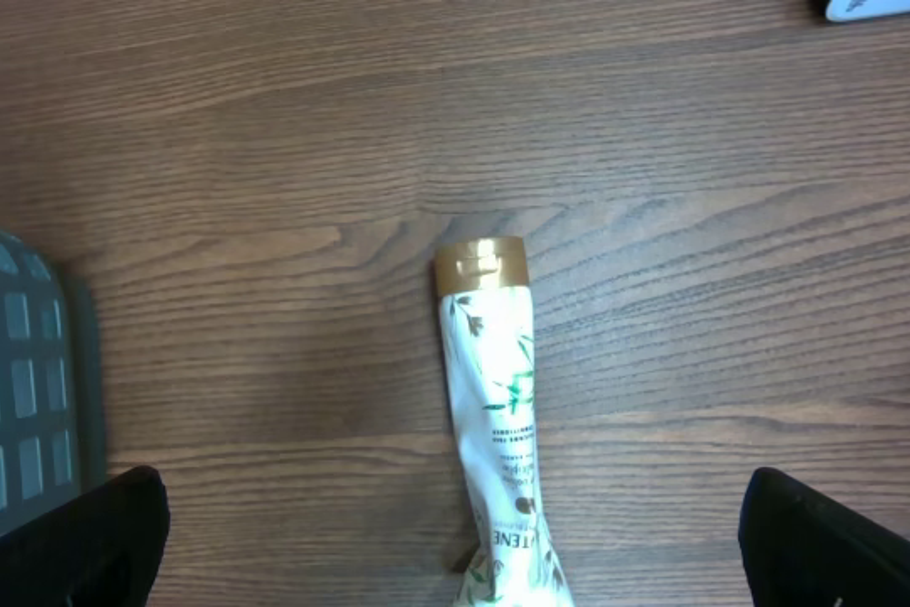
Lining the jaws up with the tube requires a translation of 3.3 cm to the right and 15.0 cm down.
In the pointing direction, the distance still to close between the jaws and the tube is 10.0 cm.
